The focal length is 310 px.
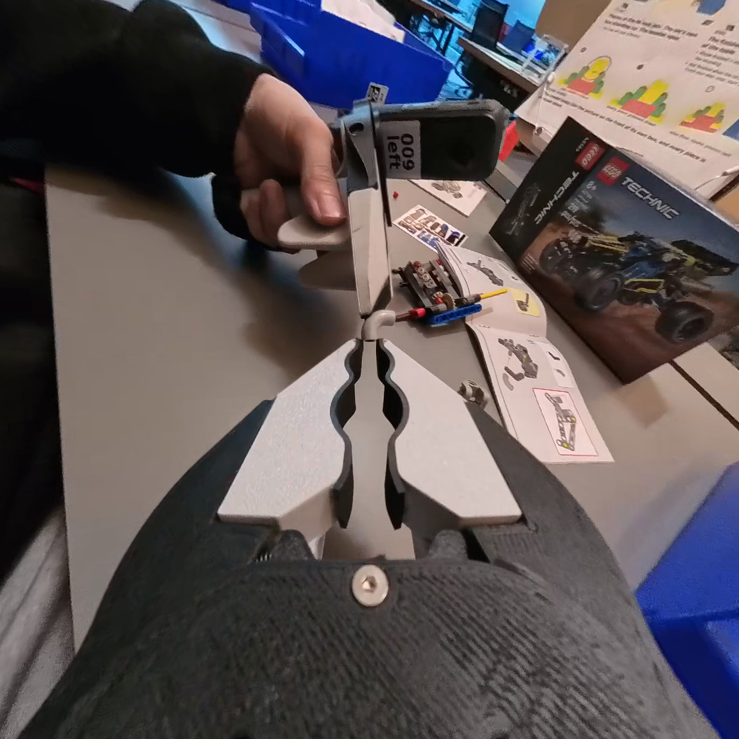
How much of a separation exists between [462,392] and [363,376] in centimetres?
7.9

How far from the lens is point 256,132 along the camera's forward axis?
0.198 m

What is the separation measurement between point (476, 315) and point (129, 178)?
12.58 inches

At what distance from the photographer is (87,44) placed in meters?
0.193

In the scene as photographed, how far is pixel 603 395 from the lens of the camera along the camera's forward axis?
308 mm

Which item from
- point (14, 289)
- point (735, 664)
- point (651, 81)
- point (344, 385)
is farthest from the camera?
point (651, 81)

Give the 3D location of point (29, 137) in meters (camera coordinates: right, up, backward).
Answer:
(-0.247, 0.169, -0.226)

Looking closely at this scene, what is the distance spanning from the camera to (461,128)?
204 mm

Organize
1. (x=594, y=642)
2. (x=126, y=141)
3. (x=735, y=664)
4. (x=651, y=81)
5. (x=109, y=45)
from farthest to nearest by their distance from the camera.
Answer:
(x=651, y=81) → (x=126, y=141) → (x=109, y=45) → (x=735, y=664) → (x=594, y=642)

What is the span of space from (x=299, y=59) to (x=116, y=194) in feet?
1.273

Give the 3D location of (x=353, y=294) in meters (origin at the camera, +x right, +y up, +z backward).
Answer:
(-0.013, 0.065, -0.266)

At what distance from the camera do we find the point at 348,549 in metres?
0.154

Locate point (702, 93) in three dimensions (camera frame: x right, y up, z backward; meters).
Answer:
(0.375, 0.311, -0.349)

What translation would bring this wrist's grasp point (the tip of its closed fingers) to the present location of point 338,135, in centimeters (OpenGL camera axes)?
(-2.1, 14.7, -6.2)

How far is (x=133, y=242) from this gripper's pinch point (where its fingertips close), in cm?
19.1

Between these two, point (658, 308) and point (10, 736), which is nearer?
point (10, 736)

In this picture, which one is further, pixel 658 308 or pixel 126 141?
pixel 658 308

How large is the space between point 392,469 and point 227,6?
3.345 feet

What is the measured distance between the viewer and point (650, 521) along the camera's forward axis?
0.233 meters

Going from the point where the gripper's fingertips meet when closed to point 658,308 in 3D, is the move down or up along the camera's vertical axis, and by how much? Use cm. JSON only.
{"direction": "up", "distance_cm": 4.3}

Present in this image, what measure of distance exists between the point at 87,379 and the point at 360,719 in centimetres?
18.9

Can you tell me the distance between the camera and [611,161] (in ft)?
0.991

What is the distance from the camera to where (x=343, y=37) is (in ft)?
1.458

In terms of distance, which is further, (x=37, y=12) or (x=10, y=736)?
(x=37, y=12)

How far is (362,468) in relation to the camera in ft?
0.590

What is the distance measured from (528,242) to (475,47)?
7.251ft

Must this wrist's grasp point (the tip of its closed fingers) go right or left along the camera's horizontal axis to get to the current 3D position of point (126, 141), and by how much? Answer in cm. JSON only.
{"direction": "left", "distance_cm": 17.9}
